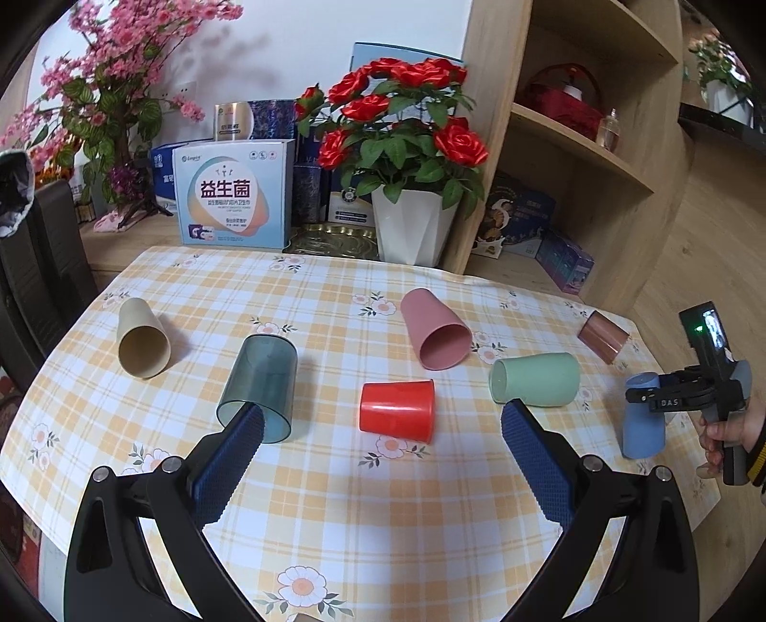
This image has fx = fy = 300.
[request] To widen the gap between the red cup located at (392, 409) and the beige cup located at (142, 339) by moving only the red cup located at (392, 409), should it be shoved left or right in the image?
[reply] Right
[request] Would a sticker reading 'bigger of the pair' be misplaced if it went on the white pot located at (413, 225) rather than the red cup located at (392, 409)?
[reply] No
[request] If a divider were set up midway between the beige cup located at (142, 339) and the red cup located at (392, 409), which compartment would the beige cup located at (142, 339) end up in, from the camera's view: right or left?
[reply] Left
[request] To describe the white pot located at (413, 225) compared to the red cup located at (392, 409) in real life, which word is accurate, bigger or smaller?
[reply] Bigger
